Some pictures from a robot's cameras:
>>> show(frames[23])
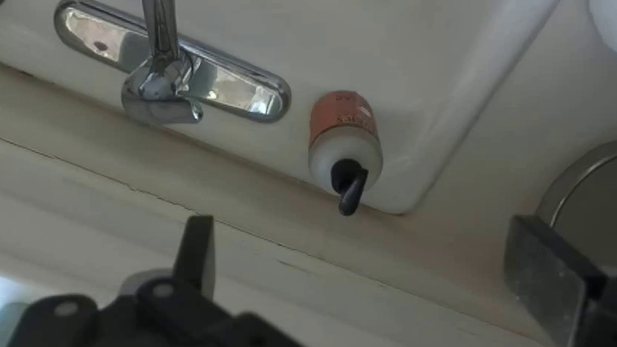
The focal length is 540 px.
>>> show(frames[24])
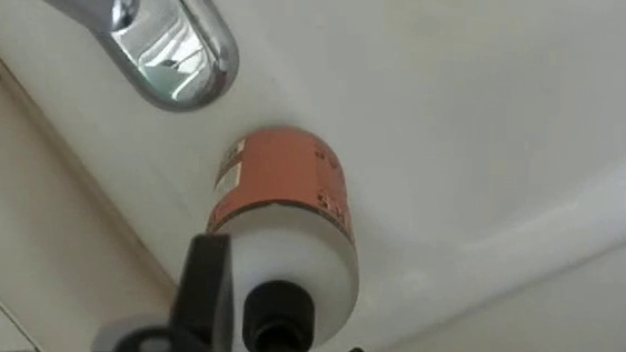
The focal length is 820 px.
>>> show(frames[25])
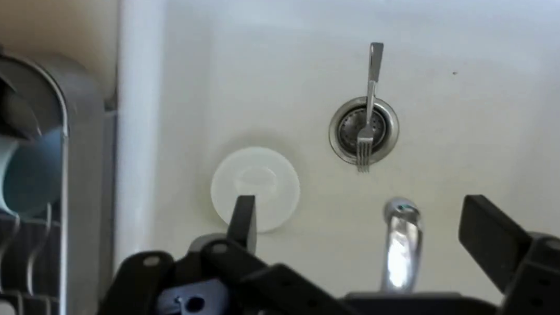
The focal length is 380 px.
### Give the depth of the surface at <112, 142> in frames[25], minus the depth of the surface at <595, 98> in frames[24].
19.7 cm.

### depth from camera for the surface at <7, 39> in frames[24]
39.9 cm.

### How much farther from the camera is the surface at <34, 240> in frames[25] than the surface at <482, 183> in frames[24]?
15.8 cm.

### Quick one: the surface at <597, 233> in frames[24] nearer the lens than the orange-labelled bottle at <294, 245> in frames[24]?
No.

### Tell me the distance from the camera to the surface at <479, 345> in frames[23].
57.2 cm.

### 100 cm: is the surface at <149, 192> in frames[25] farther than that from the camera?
No.

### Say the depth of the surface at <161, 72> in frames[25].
59.8 cm.

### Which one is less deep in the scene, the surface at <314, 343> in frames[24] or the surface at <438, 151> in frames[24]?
The surface at <314, 343> in frames[24].

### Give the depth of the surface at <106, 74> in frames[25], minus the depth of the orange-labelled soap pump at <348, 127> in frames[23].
14.4 cm.

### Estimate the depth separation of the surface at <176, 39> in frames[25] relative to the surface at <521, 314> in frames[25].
51.1 cm.

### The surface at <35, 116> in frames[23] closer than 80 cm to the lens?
Yes.

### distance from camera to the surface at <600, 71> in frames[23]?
55.7 cm.

